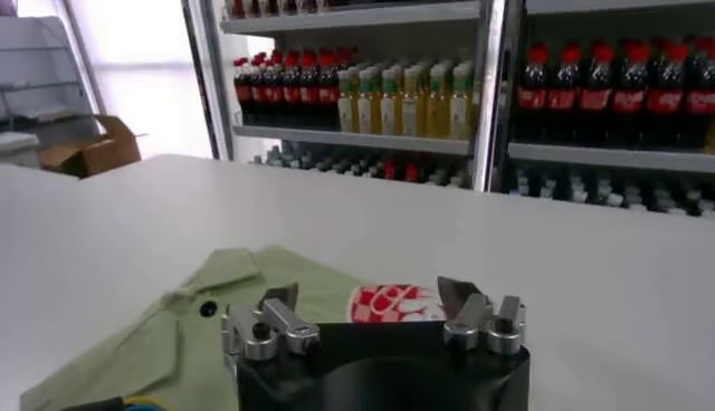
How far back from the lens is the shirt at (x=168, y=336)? About 32.9 centimetres
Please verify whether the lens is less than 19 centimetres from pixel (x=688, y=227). No
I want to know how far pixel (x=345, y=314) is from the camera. About 35.1 centimetres
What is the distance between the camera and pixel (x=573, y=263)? About 40.5 centimetres
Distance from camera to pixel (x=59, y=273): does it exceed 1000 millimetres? No
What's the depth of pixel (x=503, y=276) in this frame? About 39.1 centimetres
